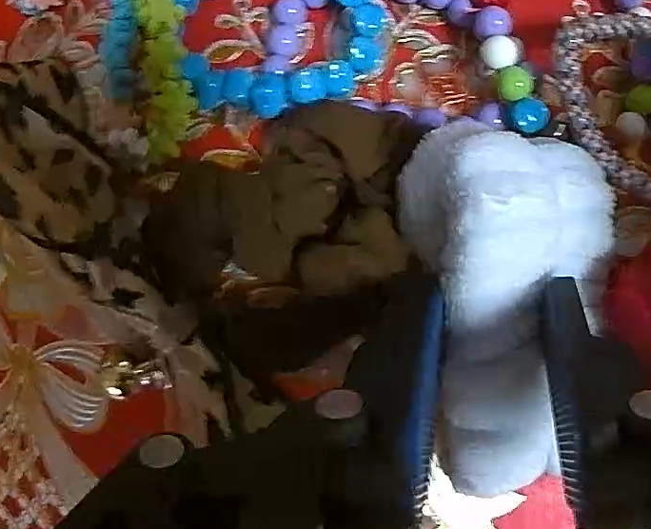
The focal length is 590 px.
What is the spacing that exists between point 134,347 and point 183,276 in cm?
2.9

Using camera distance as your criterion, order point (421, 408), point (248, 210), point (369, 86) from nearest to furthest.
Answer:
point (421, 408) → point (248, 210) → point (369, 86)

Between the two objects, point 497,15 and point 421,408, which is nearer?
point 421,408

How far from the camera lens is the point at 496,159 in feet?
0.350

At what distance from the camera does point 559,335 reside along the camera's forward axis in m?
0.095

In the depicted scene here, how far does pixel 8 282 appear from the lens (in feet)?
0.510

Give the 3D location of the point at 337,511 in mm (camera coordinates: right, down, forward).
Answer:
(0, 33, 73)

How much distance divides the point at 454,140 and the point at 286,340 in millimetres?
60

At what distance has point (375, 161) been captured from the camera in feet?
0.445

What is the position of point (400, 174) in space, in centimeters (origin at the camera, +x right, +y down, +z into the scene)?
(1.7, -2.1, 13.3)

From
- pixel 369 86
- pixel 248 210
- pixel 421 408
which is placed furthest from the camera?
pixel 369 86

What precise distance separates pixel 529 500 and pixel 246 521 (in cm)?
10.4

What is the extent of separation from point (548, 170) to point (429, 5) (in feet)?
0.230

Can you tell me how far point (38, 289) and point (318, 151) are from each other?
0.091m

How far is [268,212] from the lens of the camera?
0.133 m

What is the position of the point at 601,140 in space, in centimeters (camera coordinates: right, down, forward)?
(6.8, -3.0, 13.2)

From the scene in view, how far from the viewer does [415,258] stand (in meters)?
0.131

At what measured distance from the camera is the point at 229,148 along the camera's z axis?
6.09 inches

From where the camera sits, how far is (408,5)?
155mm

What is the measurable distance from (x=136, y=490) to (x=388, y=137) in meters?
0.097

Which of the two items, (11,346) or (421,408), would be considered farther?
(11,346)

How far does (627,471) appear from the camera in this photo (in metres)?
0.068
